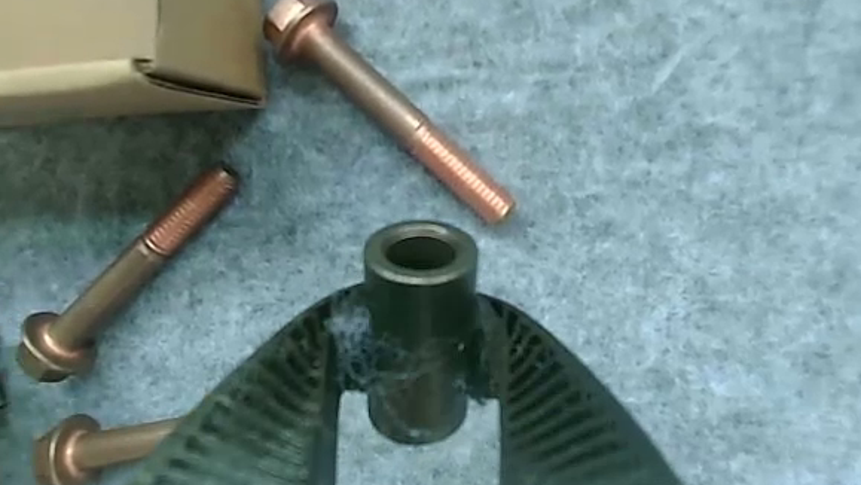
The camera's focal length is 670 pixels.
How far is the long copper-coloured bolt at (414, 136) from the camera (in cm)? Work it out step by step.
Actual span: about 7.4 cm
Endpoints: (278, 0), (499, 221)
Apparent span = sqrt((499 - 278)^2 + (221 - 0)^2) = 313 px
Depth = focal length * actual span / apparent span = 670 * 7.4 / 313 = 15.8 cm
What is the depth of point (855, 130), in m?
0.150
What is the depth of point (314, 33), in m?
0.161
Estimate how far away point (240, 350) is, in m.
0.180
